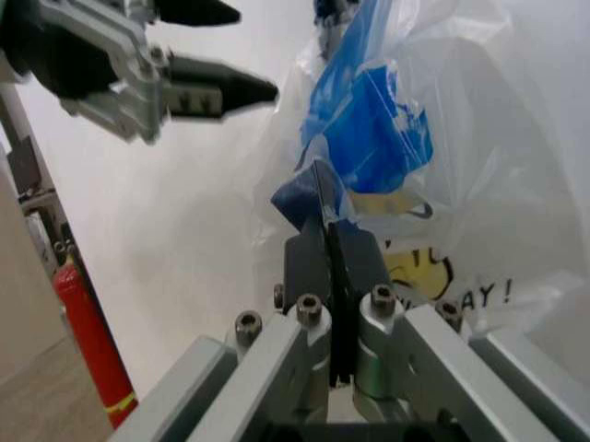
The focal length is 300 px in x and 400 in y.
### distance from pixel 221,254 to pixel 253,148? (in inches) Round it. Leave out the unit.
7

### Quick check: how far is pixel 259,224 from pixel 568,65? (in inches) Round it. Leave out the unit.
15

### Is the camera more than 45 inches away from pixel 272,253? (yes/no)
no

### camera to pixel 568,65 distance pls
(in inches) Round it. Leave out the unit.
11

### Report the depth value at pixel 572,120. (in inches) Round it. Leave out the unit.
11

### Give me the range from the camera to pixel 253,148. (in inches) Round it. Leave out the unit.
18

